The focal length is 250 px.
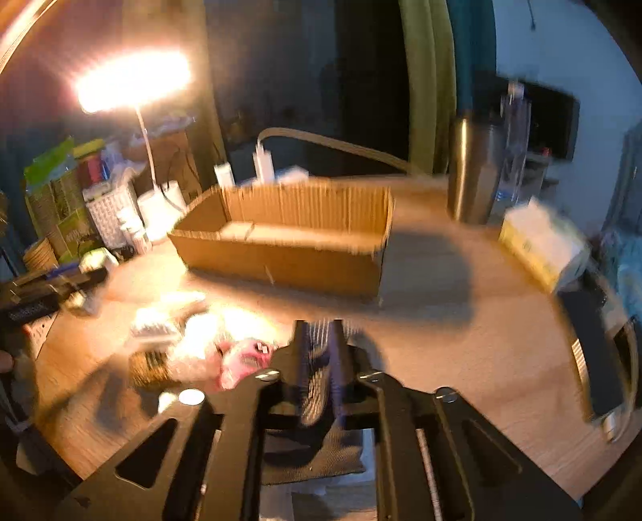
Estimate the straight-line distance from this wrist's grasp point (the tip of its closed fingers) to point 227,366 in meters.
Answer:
0.076

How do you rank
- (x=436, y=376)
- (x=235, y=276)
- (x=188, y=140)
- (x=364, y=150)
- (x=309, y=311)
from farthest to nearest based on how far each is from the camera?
(x=364, y=150), (x=188, y=140), (x=235, y=276), (x=309, y=311), (x=436, y=376)

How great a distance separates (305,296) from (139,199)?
387mm

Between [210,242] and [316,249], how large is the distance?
120 mm

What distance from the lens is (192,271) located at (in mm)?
303

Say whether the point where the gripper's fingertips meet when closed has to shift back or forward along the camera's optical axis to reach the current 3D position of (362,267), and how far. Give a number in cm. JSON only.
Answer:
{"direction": "forward", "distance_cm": 7.4}

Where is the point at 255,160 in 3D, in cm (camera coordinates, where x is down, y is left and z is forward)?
(-19.8, 12.1, 44.5)

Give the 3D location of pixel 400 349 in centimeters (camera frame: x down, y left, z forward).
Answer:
(7.4, -7.0, 19.0)

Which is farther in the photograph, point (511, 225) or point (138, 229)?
point (138, 229)

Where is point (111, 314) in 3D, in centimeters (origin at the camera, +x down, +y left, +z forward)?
(7.2, 28.3, 24.6)

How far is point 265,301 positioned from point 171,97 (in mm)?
523

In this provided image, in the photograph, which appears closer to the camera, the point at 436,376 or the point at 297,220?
the point at 436,376

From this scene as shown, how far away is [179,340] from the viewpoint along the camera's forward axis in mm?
170

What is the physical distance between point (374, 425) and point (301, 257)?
6.48 inches

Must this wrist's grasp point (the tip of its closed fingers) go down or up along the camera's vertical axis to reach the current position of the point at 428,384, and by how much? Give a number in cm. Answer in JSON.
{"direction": "down", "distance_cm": 5.8}

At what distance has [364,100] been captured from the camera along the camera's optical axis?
723 millimetres

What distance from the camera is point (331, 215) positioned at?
0.319 meters

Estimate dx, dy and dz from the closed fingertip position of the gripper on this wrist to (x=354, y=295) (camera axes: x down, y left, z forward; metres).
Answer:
(-0.004, -0.035, 0.107)

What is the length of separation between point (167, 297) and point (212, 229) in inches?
5.66

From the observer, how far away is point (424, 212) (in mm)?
360

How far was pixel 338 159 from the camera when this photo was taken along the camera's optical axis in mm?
839

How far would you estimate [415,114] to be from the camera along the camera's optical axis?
2.297 ft

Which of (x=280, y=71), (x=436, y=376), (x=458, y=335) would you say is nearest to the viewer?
(x=436, y=376)

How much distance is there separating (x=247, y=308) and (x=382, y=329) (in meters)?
0.136

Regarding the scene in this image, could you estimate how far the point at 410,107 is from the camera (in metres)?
0.700

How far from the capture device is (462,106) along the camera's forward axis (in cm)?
68.5

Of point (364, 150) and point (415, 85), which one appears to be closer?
point (415, 85)
